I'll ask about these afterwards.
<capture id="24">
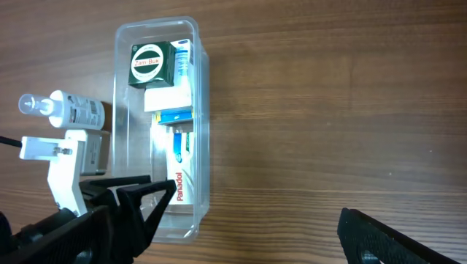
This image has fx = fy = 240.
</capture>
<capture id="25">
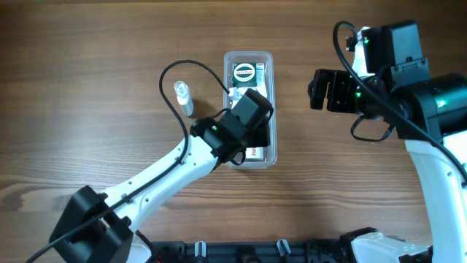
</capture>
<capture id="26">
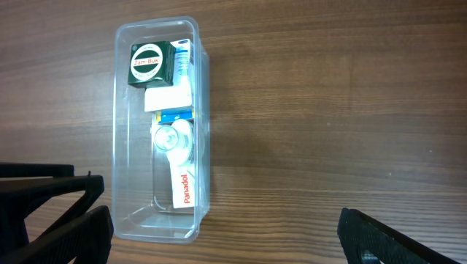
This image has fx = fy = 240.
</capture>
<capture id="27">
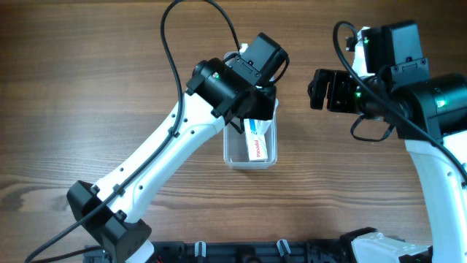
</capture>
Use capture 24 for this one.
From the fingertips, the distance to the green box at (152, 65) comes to 30.0 centimeters.
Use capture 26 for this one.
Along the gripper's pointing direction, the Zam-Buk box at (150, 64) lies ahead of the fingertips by 27.9 centimeters.
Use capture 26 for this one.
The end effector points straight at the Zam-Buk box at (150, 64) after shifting 12.0 centimeters left and 1.6 centimeters up.
